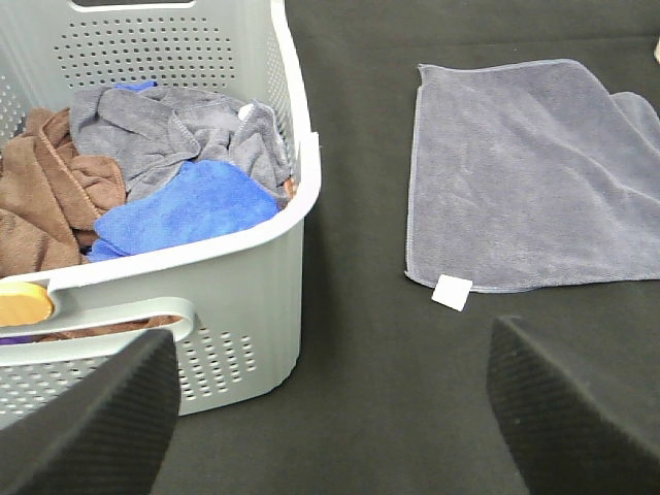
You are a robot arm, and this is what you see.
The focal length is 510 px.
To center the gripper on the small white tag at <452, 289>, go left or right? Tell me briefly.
Right, judging by the image.
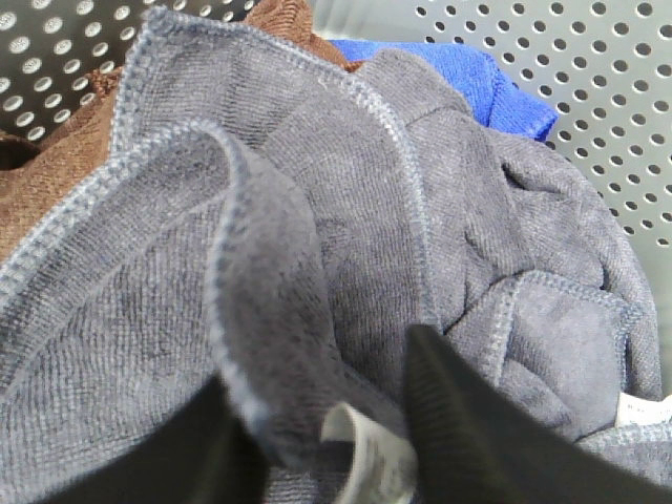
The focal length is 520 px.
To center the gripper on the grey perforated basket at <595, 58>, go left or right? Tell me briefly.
Right, judging by the image.
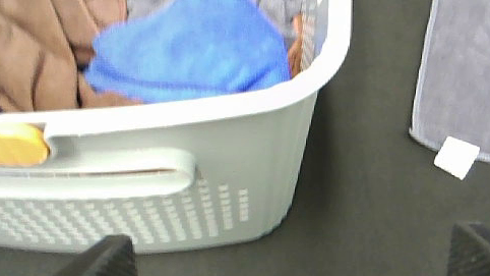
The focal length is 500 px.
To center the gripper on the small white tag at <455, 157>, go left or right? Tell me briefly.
Right, judging by the image.
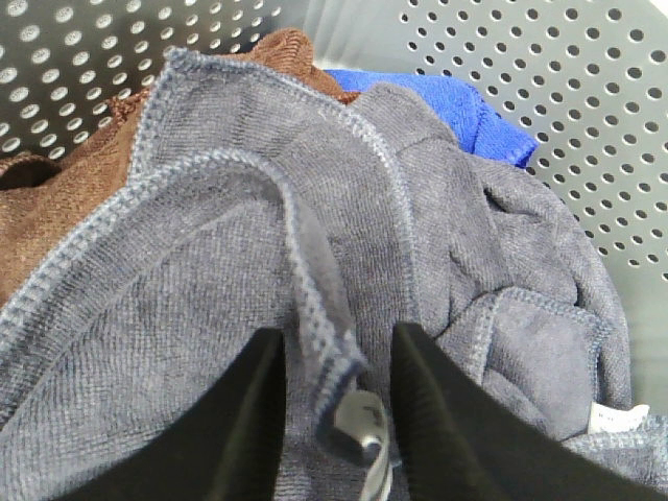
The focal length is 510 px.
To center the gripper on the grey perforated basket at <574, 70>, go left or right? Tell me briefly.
Right, judging by the image.
